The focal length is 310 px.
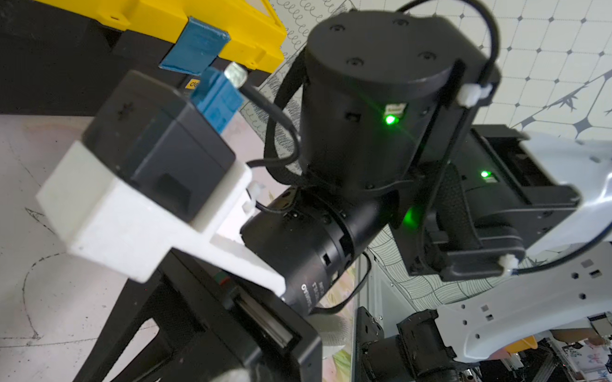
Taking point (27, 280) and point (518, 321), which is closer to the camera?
point (27, 280)

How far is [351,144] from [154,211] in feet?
0.30

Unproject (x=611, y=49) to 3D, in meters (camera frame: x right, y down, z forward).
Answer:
(0.453, -0.199, 0.588)

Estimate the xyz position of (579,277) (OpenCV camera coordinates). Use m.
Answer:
(0.265, 0.082, 0.366)

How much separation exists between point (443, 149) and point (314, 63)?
0.250 feet

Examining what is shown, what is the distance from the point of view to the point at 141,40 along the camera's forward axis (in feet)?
0.85

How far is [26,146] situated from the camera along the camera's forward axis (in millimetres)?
248

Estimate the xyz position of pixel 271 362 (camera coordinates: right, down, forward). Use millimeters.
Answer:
(-15, 66, 126)

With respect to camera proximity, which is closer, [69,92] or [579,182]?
[579,182]

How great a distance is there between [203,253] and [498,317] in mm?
413

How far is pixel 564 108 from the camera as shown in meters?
0.63

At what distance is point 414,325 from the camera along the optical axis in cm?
47.1

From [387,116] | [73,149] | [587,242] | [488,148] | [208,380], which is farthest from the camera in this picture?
[587,242]

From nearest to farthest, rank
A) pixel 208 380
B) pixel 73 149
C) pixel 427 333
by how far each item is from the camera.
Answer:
pixel 73 149 < pixel 208 380 < pixel 427 333

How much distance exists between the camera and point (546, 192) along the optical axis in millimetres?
203

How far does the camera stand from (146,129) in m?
0.07

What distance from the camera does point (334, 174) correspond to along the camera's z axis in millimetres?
157

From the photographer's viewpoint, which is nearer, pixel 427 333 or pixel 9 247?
pixel 9 247

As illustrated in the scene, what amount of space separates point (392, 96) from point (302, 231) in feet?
0.24

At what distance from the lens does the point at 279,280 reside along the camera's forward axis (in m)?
0.13

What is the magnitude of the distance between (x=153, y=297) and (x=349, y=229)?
4.14 inches

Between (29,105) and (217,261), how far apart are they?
0.29m

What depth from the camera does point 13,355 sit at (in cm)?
17.5
